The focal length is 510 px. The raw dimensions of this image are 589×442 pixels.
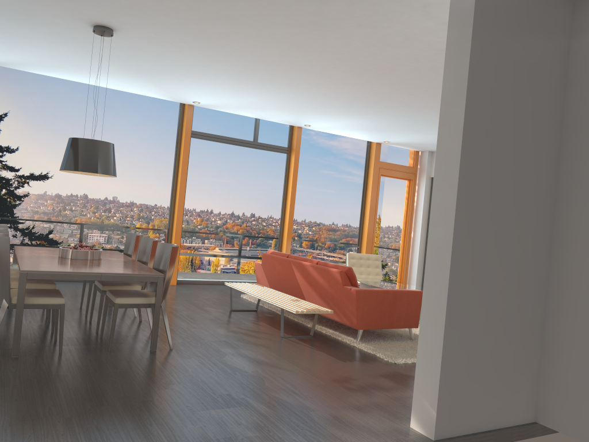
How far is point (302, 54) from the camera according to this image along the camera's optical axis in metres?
5.63

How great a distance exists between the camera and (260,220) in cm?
985

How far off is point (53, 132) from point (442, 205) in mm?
6730

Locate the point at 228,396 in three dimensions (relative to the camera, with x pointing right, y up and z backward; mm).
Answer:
(-480, -1309, -3716)

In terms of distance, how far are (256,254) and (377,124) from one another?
332 centimetres

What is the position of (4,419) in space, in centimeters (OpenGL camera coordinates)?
(-170, -119, -299)

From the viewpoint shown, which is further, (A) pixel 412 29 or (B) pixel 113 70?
(B) pixel 113 70

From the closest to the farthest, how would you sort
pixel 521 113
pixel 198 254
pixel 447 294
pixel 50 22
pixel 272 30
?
pixel 447 294
pixel 521 113
pixel 272 30
pixel 50 22
pixel 198 254

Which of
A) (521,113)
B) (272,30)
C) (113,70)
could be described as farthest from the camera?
(113,70)

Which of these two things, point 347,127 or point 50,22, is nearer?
point 50,22

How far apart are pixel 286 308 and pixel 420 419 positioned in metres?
2.45

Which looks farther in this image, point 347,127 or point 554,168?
point 347,127

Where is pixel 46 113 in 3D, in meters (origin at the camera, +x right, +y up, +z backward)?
(-3.85, 1.61, -7.93)

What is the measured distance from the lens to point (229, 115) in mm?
9438

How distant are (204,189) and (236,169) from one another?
73cm

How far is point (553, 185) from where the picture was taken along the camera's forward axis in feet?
12.4

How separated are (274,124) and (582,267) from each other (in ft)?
23.3

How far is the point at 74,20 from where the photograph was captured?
206 inches

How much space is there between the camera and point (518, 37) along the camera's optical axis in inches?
139

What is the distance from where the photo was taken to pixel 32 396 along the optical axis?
3.37 m

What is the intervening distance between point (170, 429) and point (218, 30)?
3.77 meters

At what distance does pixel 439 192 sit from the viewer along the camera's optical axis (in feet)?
11.2

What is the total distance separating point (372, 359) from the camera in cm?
515
